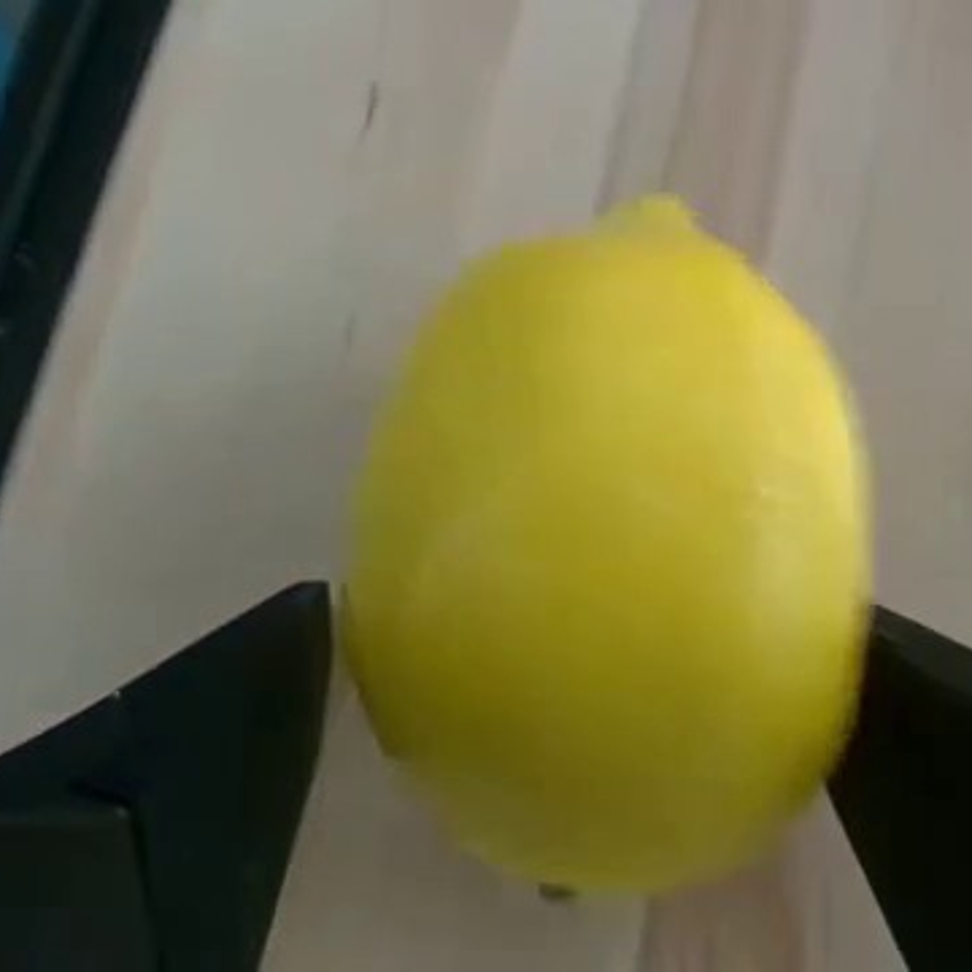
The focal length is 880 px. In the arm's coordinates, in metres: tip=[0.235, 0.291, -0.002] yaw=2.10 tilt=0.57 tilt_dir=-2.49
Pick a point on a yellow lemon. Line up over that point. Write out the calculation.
Yellow lemon: pixel (608, 544)
Going straight down, the gripper lands at: (586, 638)
Gap right in the image ≈ 0.002 m
Gap up in the image ≈ 0.007 m
Image right, in the arm's axes = (cos(yaw), sin(yaw)) = (cos(2.10), sin(2.10)) = (-0.505, 0.863)
Image up, in the arm's axes = (-sin(yaw), cos(yaw)) = (-0.863, -0.505)
Move = gap right × image right + gap up × image up = 0.002 × (-0.505, 0.863) + 0.007 × (-0.863, -0.505) = (-0.007, -0.002) m
Goal = tip + move = (0.235, 0.291) + (-0.007, -0.002) = (0.228, 0.289) m
Length of the move = √((-0.007)² + (-0.002)²) = 0.007 m
Lined up before the move (within 0.02 m)? 0.007 < 0.02, so yes
